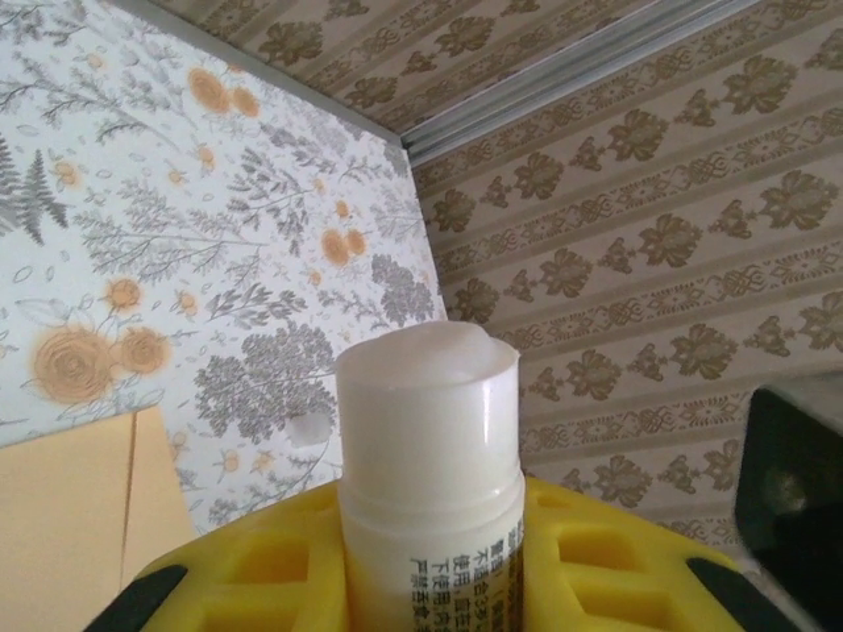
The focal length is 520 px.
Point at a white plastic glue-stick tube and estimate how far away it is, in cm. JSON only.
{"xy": [431, 486], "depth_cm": 5.6}
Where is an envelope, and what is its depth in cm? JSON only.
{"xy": [92, 500], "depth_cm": 28.1}
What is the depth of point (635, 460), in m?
0.650
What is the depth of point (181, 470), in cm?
33.1
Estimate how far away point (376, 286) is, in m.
0.582
